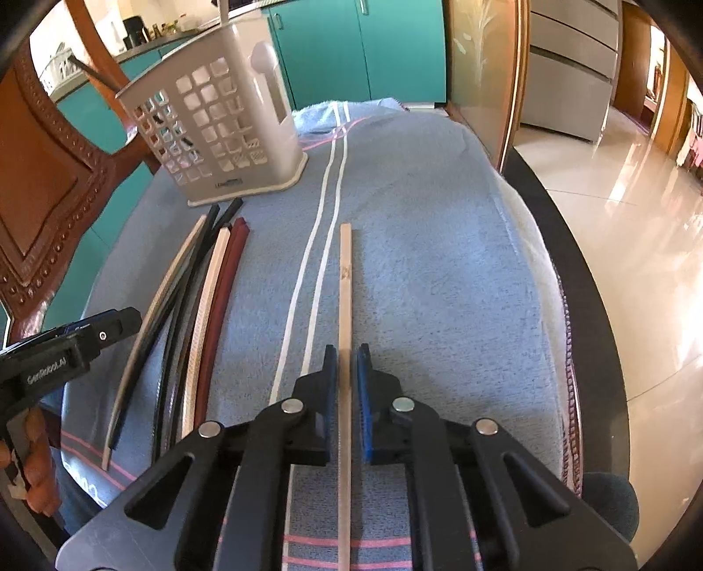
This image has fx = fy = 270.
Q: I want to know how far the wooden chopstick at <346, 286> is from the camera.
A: about 155 millimetres
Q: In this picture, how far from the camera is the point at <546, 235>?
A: about 684 millimetres
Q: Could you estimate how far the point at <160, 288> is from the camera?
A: about 187 millimetres
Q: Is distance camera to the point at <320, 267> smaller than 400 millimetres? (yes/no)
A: yes
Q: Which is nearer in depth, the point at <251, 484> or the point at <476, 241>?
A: the point at <251, 484>
